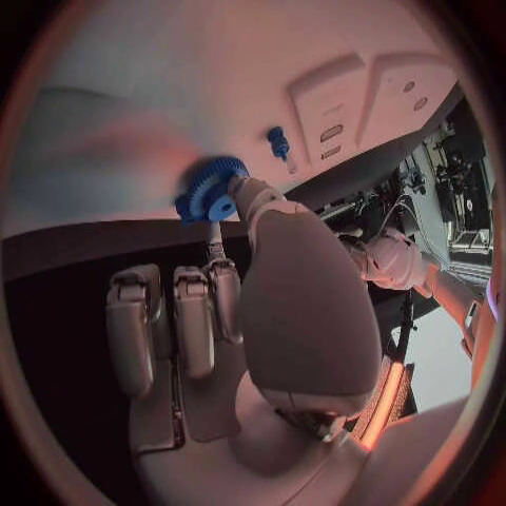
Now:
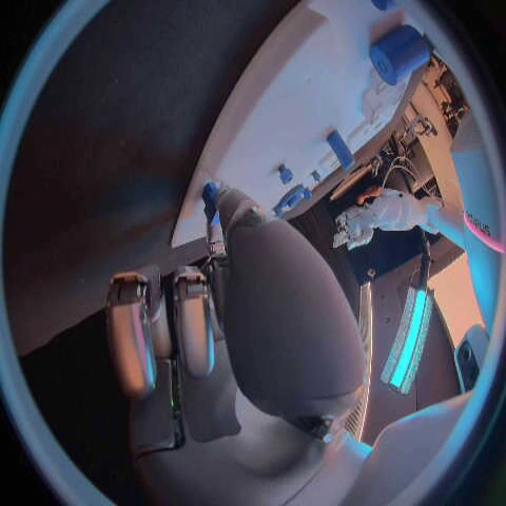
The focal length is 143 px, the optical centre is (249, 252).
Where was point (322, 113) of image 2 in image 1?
out of view
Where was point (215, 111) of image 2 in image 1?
out of view
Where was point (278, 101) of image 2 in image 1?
out of view
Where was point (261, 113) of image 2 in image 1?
out of view
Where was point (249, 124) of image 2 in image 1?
out of view
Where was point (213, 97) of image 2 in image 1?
out of view
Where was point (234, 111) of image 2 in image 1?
out of view
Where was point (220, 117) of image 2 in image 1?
out of view
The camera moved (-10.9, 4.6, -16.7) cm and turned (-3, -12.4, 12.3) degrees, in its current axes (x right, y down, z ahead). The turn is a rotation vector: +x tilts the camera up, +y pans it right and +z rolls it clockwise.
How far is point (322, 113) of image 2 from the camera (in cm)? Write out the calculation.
In image 1: out of view, so can't triangulate
Depth by eye ≈ 8.6 cm
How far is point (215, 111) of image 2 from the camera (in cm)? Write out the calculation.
In image 1: out of view, so can't triangulate
Depth by eye ≈ 7.0 cm
